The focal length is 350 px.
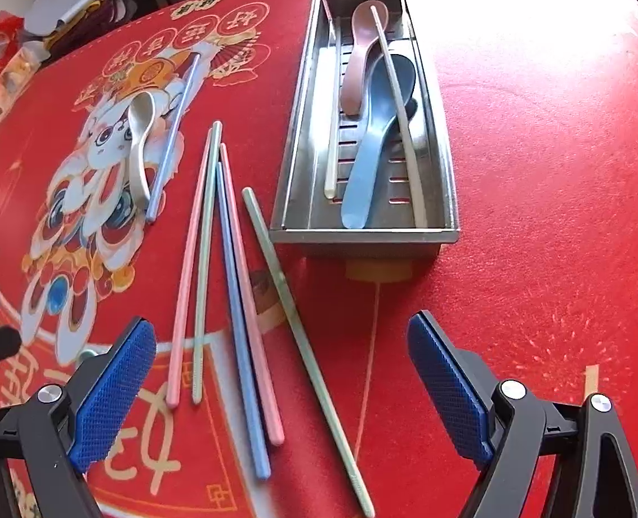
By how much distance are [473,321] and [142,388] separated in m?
0.215

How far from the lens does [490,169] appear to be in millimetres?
209

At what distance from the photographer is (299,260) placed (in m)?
0.218

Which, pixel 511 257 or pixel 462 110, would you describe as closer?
pixel 511 257

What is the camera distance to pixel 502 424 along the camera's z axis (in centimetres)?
7.0

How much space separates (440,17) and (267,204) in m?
0.266

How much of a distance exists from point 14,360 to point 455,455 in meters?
0.392

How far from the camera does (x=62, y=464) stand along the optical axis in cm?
4.6

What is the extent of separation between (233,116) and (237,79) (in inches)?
2.20

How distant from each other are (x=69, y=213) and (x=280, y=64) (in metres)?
0.270

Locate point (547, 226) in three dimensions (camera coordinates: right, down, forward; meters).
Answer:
(0.146, -0.017, 0.186)

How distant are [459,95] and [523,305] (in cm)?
16.4

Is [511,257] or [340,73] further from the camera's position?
[340,73]

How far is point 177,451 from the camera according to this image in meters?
0.186

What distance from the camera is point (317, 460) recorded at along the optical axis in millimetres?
170

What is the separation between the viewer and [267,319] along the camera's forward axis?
208mm

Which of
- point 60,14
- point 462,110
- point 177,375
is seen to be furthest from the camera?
point 60,14

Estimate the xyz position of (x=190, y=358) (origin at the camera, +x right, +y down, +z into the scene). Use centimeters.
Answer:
(-8.2, 6.6, 20.9)

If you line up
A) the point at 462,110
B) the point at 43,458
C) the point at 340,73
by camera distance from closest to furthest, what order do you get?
the point at 43,458
the point at 462,110
the point at 340,73

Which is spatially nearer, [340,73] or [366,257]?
[366,257]

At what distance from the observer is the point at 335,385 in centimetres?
18.4

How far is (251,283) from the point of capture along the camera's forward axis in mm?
219

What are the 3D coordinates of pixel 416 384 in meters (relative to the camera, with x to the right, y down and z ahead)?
(0.054, 0.068, 0.175)
